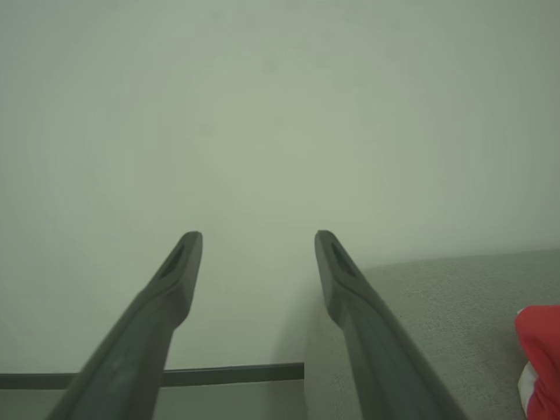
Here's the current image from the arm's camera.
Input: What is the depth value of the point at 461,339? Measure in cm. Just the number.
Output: 27.0
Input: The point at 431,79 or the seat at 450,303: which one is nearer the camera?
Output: seat at 450,303
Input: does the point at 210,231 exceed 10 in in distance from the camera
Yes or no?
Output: Yes.
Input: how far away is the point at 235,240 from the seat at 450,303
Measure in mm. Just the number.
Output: 300
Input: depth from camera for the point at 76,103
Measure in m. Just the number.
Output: 0.369
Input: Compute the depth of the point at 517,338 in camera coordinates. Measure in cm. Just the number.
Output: 26.0
